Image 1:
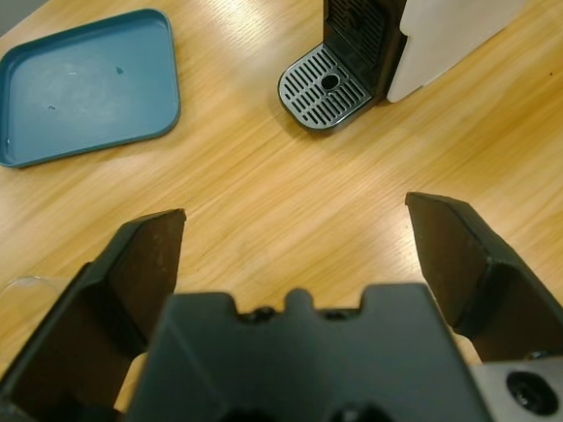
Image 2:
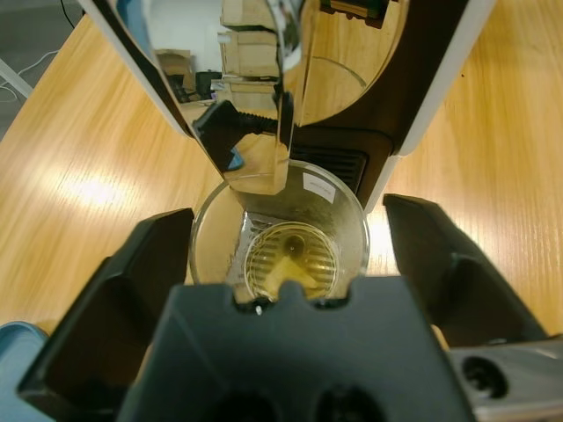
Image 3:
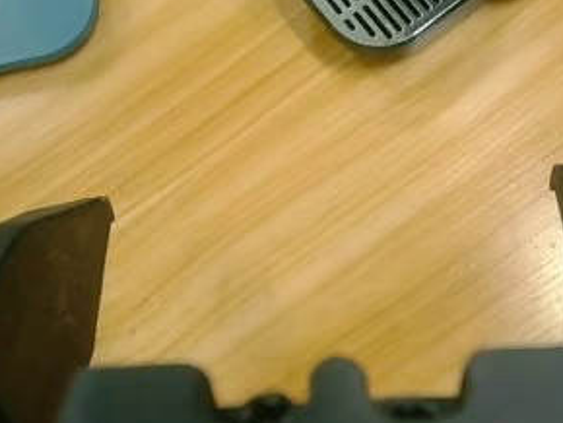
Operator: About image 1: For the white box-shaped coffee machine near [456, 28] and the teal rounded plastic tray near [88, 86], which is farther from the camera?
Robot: the teal rounded plastic tray
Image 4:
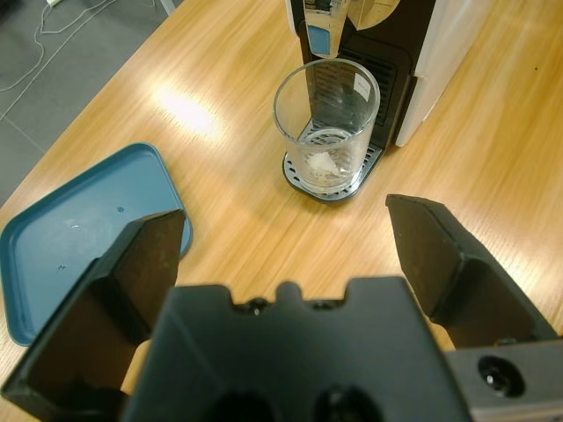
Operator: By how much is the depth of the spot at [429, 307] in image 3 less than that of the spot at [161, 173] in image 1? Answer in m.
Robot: 0.051 m
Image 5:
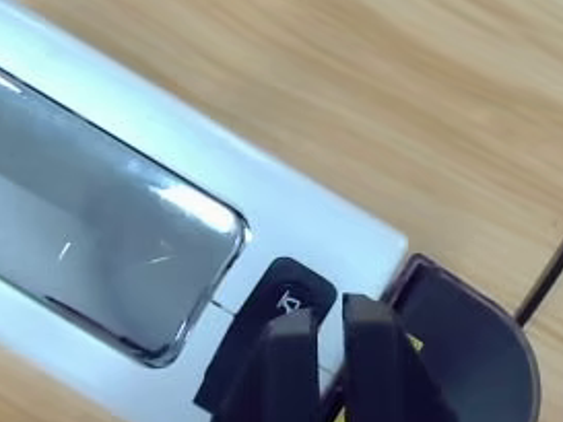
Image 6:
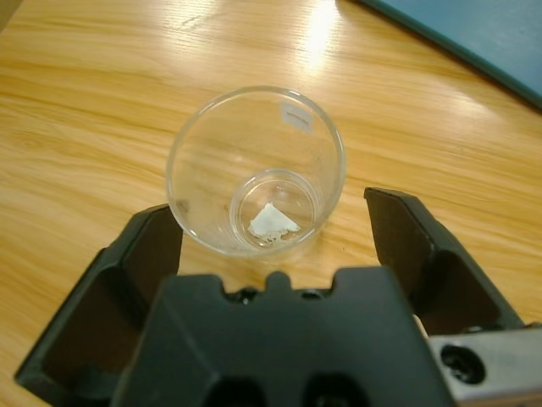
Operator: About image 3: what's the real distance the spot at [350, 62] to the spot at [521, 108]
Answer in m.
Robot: around 0.095 m
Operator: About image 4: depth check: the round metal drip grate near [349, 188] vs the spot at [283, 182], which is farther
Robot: the spot at [283, 182]
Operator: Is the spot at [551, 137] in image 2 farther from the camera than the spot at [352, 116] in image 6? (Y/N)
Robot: Y
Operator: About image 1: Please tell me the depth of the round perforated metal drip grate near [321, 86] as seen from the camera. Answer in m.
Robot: around 0.307 m
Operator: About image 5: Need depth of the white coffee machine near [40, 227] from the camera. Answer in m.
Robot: around 0.173 m
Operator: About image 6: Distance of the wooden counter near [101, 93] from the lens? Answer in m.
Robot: around 0.226 m
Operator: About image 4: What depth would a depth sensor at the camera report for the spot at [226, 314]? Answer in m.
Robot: around 0.052 m
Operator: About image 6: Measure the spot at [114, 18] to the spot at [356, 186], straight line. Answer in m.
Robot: around 0.293 m
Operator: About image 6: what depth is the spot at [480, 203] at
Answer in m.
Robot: around 0.163 m
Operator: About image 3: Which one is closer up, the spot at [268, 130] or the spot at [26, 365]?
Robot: the spot at [26, 365]
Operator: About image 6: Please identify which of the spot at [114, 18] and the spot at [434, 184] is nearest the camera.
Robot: the spot at [434, 184]
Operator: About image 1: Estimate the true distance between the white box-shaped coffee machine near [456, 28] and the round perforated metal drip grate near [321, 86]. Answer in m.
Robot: around 0.126 m
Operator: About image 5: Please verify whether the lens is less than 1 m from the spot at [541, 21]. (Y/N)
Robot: Y
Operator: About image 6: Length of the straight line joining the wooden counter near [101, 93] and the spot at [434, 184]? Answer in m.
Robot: around 0.286 m
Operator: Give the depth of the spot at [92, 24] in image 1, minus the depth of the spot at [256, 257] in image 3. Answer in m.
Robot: 0.073 m
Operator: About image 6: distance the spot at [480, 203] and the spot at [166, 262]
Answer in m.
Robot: around 0.190 m
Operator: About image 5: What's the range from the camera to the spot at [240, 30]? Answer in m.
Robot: around 0.432 m
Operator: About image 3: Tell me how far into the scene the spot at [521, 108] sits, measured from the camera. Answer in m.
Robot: around 0.298 m
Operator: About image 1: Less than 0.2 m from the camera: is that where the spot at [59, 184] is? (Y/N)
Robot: N
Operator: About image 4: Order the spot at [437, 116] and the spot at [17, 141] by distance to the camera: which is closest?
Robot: the spot at [437, 116]
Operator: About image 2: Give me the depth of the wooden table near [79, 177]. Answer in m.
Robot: around 0.261 m
